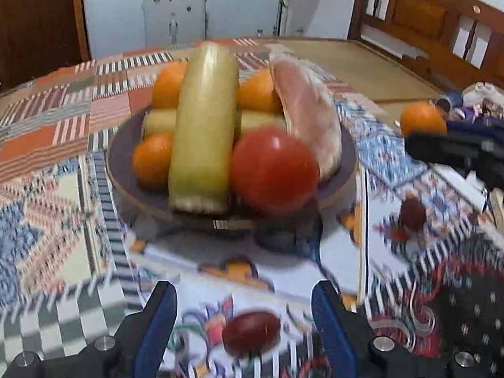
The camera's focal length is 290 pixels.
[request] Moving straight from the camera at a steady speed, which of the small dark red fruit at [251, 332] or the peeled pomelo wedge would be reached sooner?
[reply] the small dark red fruit
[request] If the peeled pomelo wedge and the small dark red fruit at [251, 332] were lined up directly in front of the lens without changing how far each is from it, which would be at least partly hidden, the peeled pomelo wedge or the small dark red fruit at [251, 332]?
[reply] the peeled pomelo wedge
